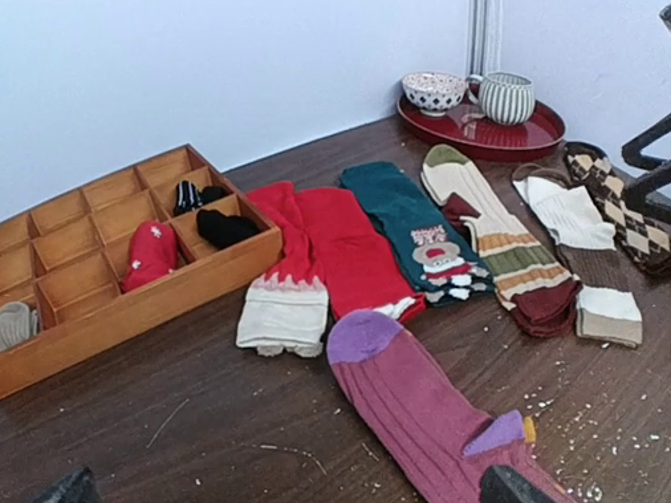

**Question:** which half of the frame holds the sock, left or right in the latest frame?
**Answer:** right

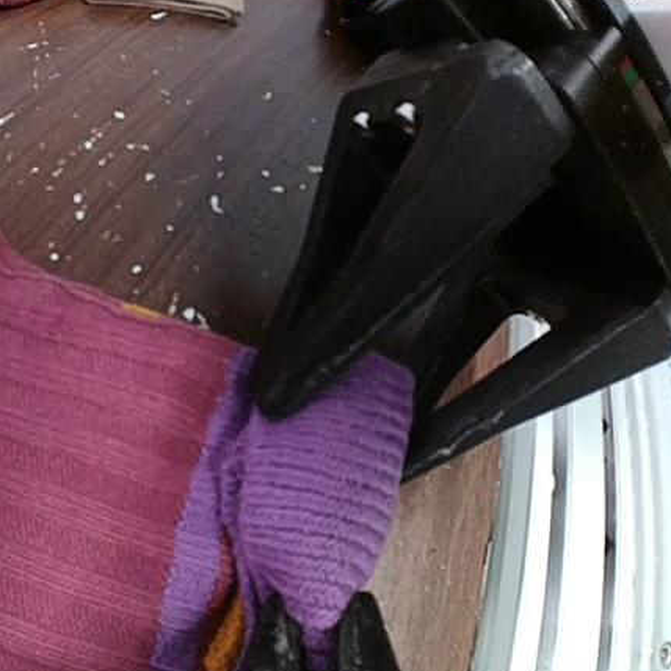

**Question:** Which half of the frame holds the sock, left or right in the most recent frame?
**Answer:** left

